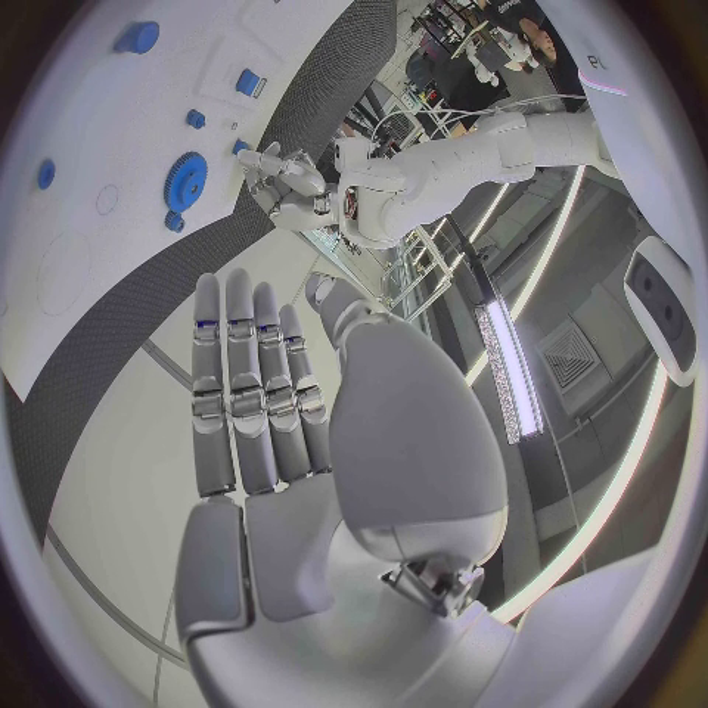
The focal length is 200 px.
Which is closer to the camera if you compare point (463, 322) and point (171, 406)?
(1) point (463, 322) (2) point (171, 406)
2
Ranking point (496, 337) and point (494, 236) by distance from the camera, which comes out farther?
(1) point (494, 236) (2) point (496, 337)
1
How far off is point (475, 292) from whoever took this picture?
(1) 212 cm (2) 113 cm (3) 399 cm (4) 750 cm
1
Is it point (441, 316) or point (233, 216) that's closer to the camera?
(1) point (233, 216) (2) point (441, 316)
1
